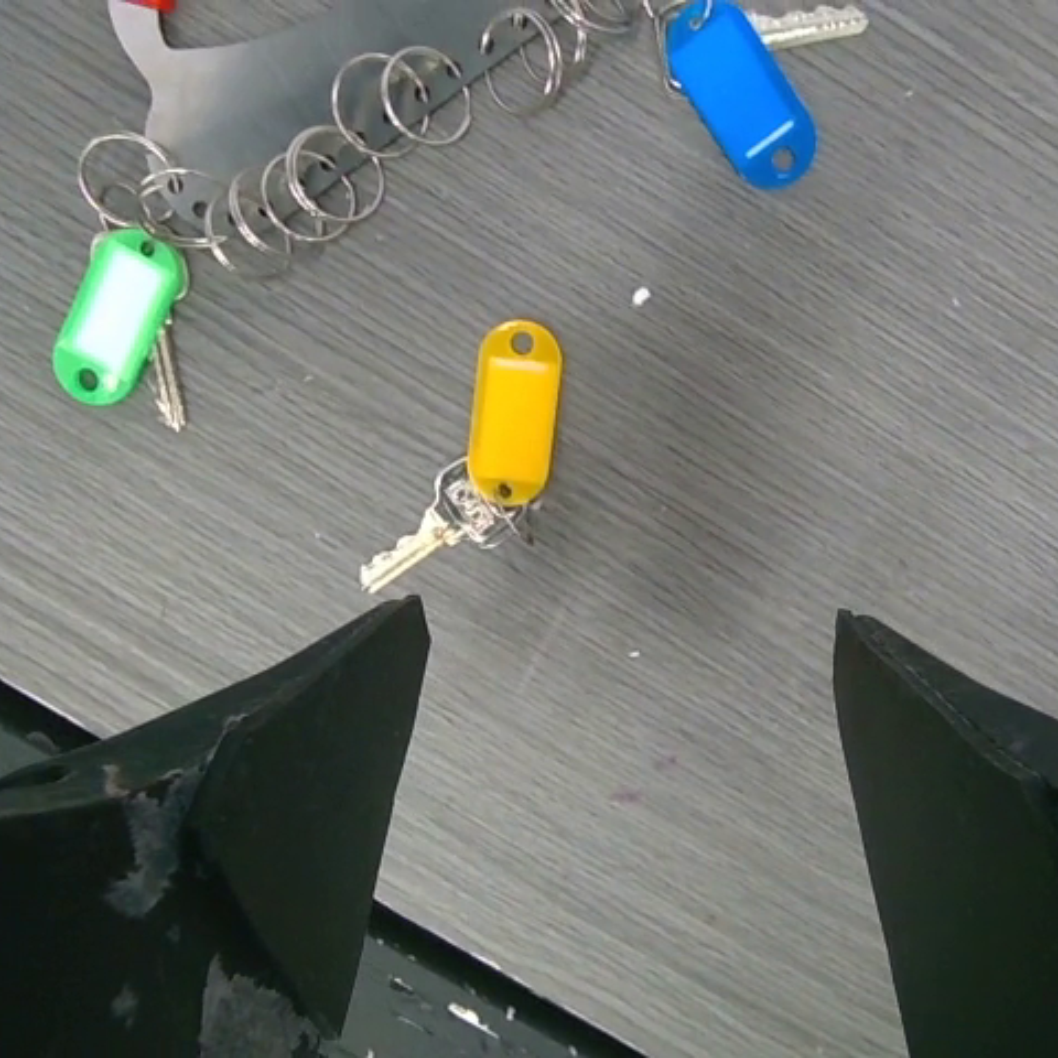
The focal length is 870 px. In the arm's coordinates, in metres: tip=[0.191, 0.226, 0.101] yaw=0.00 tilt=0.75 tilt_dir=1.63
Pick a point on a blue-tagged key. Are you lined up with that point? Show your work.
Blue-tagged key: pixel (721, 67)
Where the gripper would land if lowered vertically: (648, 554)
Error right in the picture ≈ 0.018 m
Error up in the picture ≈ 0.124 m
Picture right, in the arm's axes = (cos(yaw), sin(yaw)) = (cos(0.00), sin(0.00)) = (1.000, 0.000)
Picture up, in the arm's axes = (-sin(yaw), cos(yaw)) = (0.000, 1.000)
Move = error right * picture right + error up * picture up = 0.018 * (1.000, 0.000) + 0.124 * (0.000, 1.000) = (0.018, 0.124) m
Goal = tip + move = (0.191, 0.226) + (0.018, 0.124) = (0.209, 0.350) m
Distance to move = sqrt(0.018^2 + 0.124^2) = 0.125 m
Lined up (within 0.02 m)? 0.125 >= 0.02, so no
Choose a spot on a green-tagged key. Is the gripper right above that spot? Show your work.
Green-tagged key: pixel (135, 276)
Where the gripper would land if lowered vertically: (648, 554)
Error right in the picture ≈ -0.133 m
Error up in the picture ≈ 0.074 m
Picture right, in the arm's axes = (cos(yaw), sin(yaw)) = (cos(0.00), sin(0.00)) = (1.000, 0.000)
Picture up, in the arm's axes = (-sin(yaw), cos(yaw)) = (0.000, 1.000)
Move = error right * picture right + error up * picture up = -0.133 * (1.000, 0.000) + 0.074 * (0.000, 1.000) = (-0.133, 0.074) m
Goal = tip + move = (0.191, 0.226) + (-0.133, 0.074) = (0.058, 0.300) m
Distance to move = sqrt((-0.133)^2 + 0.074^2) = 0.152 m
Lined up (within 0.02 m)? 0.152 >= 0.02, so no
